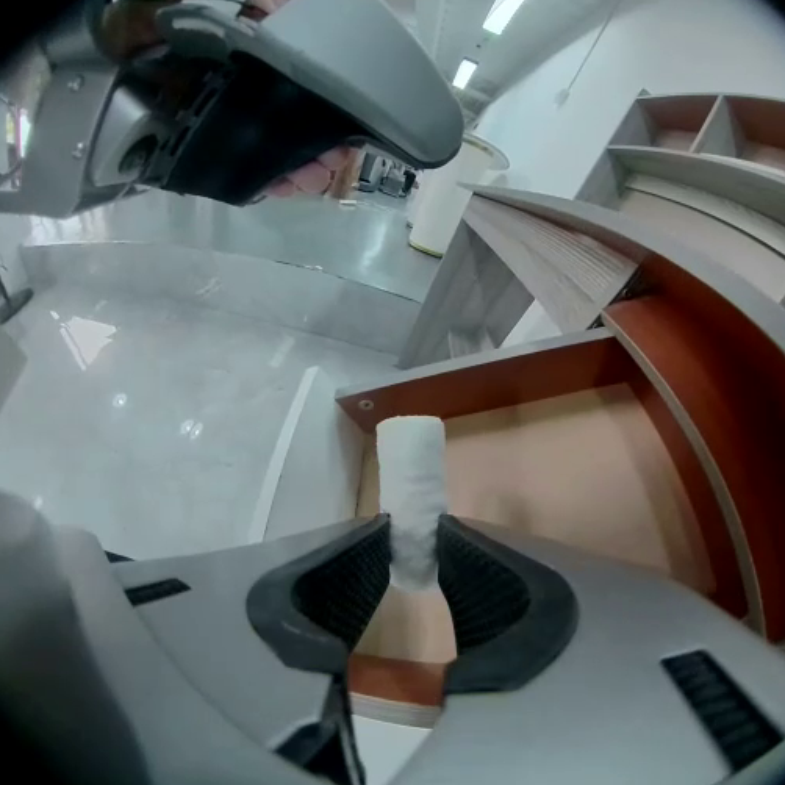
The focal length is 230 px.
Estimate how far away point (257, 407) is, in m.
0.652
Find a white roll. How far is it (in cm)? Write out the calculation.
Location: (412, 468)
Opposite edges: (381, 505), (447, 502)
Size in pixels = √((447 − 381)² + (505 − 502)²) = 66 px
True size ≈ 3.3 cm
Depth = focal length × true size ÷ size in pixels = 230 × 3.3 ÷ 66 = 11.5 cm
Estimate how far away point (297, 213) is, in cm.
120.6
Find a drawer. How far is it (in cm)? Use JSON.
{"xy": [598, 468], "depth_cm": 13.4}
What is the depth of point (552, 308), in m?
0.185
